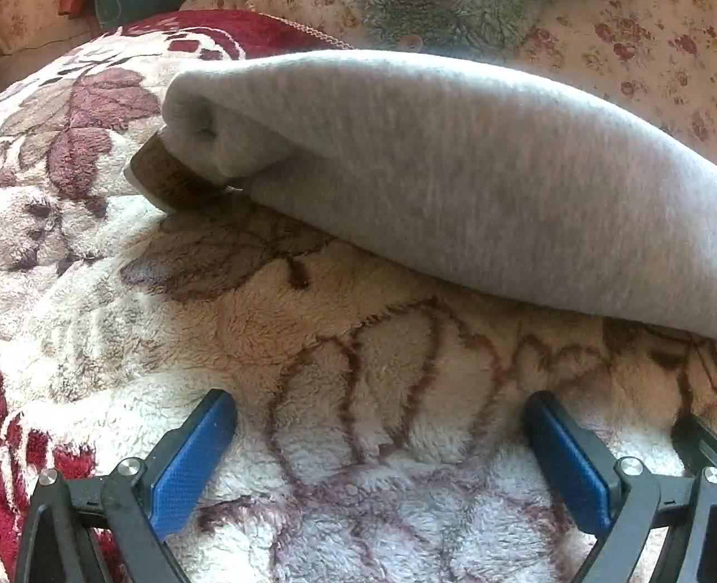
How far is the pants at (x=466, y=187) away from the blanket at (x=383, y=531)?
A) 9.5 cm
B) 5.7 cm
A
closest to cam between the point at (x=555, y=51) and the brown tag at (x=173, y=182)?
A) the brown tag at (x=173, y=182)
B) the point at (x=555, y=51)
A
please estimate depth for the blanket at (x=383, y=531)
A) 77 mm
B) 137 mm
A
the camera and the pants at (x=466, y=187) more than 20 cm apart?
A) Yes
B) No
B
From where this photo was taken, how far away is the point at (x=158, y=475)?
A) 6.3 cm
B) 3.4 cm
A
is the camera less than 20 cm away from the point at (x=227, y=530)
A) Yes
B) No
A
